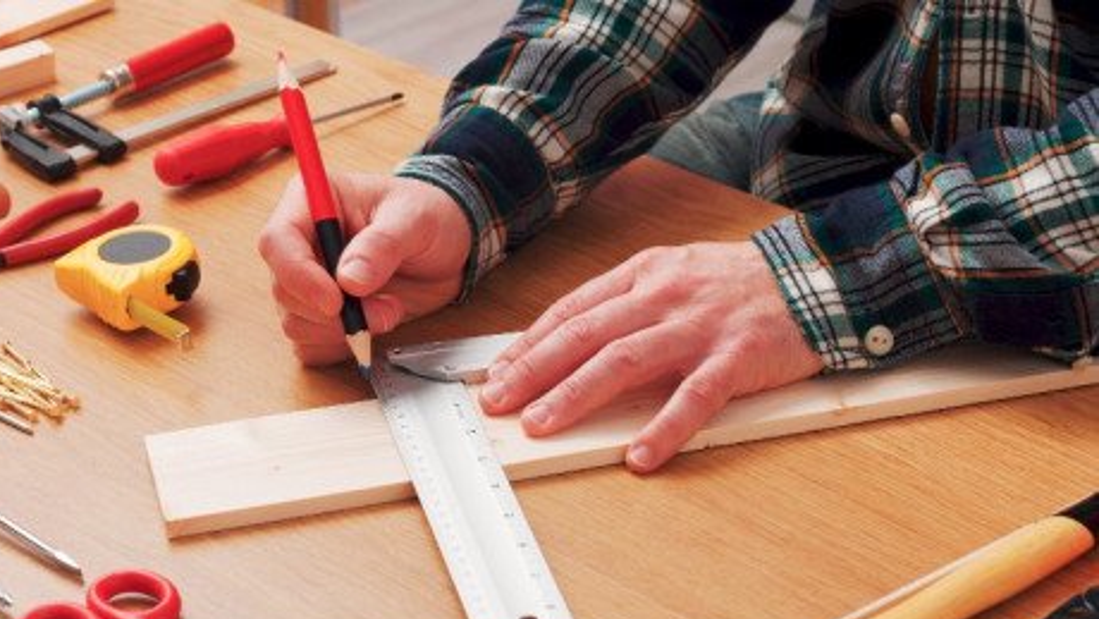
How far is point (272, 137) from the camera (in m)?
1.382
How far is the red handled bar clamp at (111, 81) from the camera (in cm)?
151.9
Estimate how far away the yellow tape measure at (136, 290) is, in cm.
119.9
